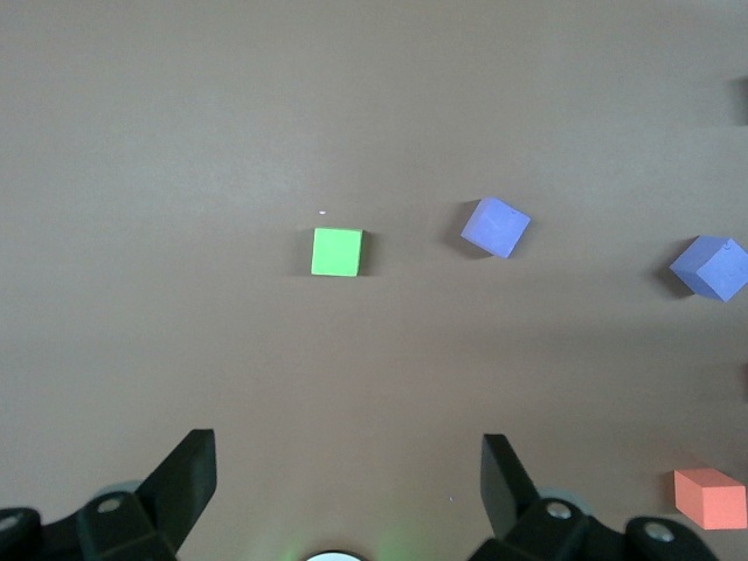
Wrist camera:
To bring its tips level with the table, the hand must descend 495 millimetres.
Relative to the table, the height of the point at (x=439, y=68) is 0 millimetres.
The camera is 649 millimetres above the table.
